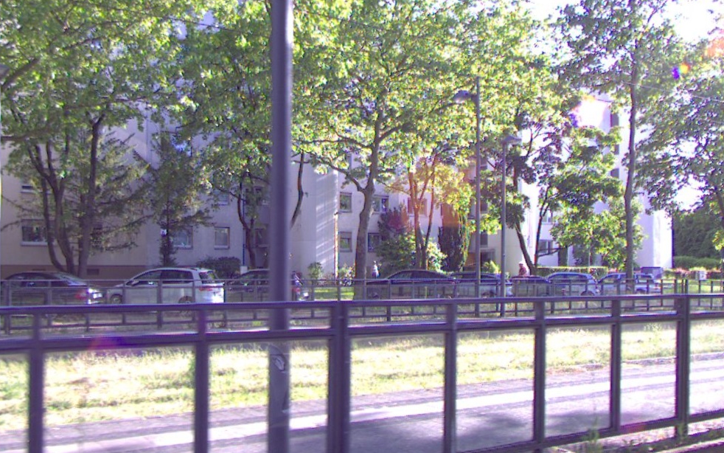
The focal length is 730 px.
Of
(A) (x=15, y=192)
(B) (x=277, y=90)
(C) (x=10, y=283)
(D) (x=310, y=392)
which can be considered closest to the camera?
(B) (x=277, y=90)

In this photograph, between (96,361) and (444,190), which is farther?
(444,190)

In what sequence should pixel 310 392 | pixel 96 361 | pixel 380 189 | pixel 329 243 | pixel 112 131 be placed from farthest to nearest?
pixel 380 189 → pixel 329 243 → pixel 112 131 → pixel 96 361 → pixel 310 392

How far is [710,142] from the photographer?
38.9 meters

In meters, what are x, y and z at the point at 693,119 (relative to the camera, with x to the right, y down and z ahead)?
(17.18, -5.32, 39.90)

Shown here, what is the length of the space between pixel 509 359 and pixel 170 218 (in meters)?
31.6

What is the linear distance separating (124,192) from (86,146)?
327cm

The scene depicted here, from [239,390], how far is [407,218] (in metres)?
46.9

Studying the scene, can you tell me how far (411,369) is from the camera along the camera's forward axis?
9584 mm

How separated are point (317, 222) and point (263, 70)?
141ft

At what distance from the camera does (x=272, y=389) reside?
7.98 meters

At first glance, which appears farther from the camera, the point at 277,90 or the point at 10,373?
the point at 10,373

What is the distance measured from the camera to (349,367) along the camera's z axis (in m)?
3.56

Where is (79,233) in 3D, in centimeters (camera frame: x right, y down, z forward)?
(-1530, 34, 3813)

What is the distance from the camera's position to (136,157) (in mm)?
42722

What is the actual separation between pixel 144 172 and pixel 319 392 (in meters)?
37.7

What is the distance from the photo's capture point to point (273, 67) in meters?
3.56

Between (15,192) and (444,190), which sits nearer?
(15,192)

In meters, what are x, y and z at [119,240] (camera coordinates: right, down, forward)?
(-14.35, 0.76, 41.72)

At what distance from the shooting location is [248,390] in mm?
7923

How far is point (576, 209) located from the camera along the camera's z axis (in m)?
45.4

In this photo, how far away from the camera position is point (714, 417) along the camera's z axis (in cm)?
559

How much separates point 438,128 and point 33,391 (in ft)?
112
